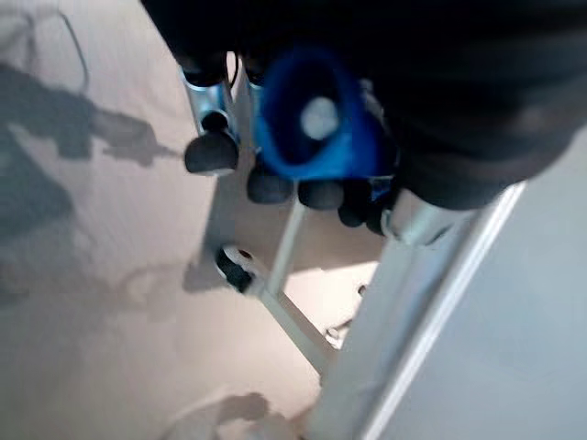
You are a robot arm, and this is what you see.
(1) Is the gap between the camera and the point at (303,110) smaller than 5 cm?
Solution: nope
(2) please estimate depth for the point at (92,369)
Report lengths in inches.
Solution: The estimated depth of the point at (92,369) from the camera is 24 in.
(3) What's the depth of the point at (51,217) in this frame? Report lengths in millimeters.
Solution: From the viewpoint of this photo, the point at (51,217) is 438 mm away.
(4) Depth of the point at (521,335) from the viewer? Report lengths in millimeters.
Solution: Seen from the camera, the point at (521,335) lies at a depth of 149 mm.
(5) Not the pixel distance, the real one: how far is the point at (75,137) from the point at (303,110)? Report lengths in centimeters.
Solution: In the real scene, the point at (75,137) and the point at (303,110) are separated by 47 cm, point to point.
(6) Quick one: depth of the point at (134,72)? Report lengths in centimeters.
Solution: Measured from the camera, the point at (134,72) is 41 cm away.
